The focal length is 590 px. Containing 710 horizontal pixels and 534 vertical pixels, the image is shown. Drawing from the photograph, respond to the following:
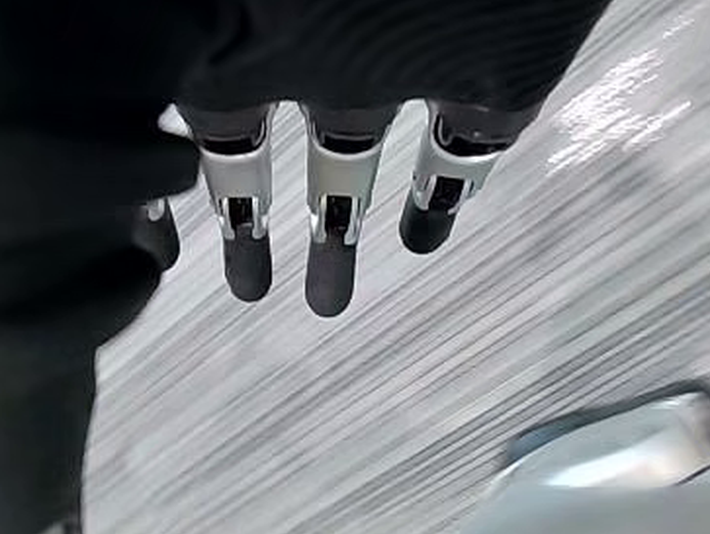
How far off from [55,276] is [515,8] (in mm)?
53

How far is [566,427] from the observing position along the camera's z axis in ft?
1.674

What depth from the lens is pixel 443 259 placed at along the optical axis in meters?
0.565

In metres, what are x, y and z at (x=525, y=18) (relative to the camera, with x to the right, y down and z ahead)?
(0.018, -0.026, 0.068)

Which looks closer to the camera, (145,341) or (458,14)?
(458,14)

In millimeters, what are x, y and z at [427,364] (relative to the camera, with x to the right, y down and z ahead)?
(67, 94, 561)

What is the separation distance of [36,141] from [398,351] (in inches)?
21.33

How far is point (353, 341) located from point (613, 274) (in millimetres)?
235

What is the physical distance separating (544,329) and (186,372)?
1.252ft

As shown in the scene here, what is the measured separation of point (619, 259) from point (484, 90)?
484 mm

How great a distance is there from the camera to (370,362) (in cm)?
58.0

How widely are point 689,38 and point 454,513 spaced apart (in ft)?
1.453

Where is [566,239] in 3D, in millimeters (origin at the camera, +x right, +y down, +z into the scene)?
(179, -21, 534)

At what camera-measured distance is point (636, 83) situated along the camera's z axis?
0.531m

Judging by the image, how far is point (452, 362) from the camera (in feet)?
1.816

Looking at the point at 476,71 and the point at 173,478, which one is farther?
the point at 173,478

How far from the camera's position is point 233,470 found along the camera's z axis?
621mm

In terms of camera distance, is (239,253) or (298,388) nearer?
(239,253)

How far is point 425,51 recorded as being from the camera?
0.069 meters

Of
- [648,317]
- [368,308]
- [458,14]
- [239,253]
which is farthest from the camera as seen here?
[368,308]

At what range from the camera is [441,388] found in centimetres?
55.5

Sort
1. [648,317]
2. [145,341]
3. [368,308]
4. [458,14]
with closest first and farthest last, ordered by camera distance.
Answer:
[458,14], [648,317], [368,308], [145,341]

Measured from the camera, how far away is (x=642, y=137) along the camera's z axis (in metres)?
0.525
